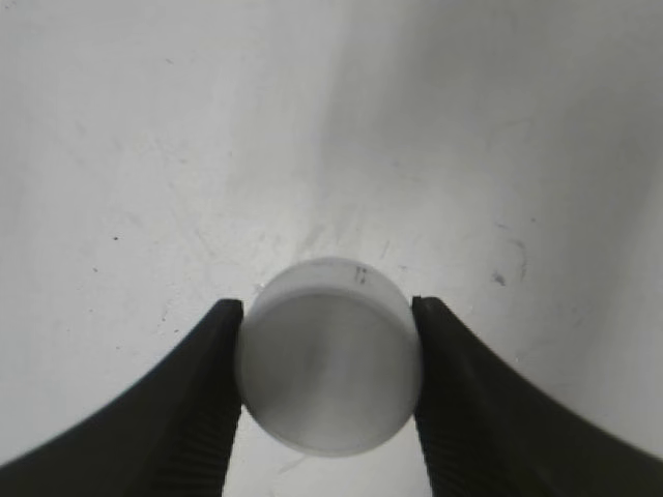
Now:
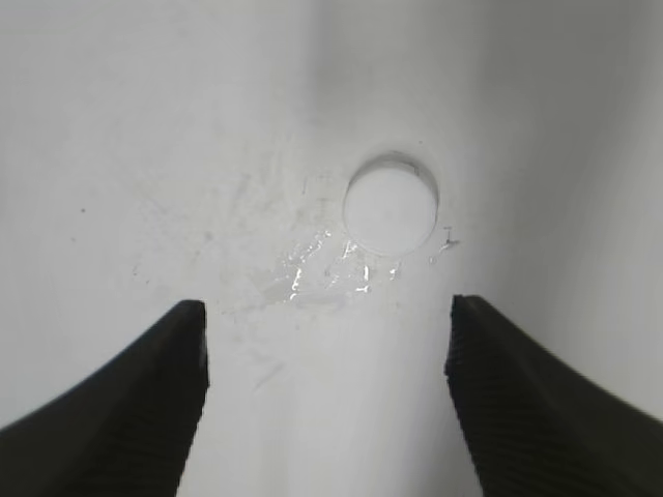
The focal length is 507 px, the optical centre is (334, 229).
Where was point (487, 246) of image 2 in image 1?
[593, 355]
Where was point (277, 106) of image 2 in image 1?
[379, 158]
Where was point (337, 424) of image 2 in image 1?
out of view
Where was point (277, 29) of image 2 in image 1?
[399, 73]
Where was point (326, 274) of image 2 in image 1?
hidden
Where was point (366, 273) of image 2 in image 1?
hidden
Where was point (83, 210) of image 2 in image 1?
[119, 240]
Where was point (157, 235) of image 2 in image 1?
[203, 282]
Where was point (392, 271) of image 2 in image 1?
hidden
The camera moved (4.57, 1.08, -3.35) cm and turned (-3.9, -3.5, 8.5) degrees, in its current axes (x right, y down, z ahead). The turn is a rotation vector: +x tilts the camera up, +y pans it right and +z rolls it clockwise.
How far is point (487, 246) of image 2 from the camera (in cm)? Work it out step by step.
Match in image 1: (593, 355)
Lens distortion: small
Without the rotation = (593, 355) rotated by (3.9, 3.5, -8.5) degrees = (644, 280)
Shift in x = 644 - 487 = 157 px
Pixels from centre = 644 - 334 = 310 px
Depth = (focal length * move right - pixels from centre * move ahead) / shift = (507 * 4.57 - 310 * (-3.35)) / 157 = (2316.99 - (-1038.5)) / 157 = 3355.49 / 157 = 21.4 cm
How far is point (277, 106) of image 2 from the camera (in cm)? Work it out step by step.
Match in image 1: (379, 158)
Lens distortion: small
Without the rotation = (379, 158) rotated by (3.9, 3.5, -8.5) degrees = (397, 114)
Shift in x = 397 - 277 = 120 px
Pixels from centre = 397 - 334 = 63 px
Depth = (focal length * move right - pixels from centre * move ahead) / shift = (507 * 4.57 - 63 * (-3.35)) / 120 = (2316.99 - (-211.05)) / 120 = 2528.04 / 120 = 21.1 cm
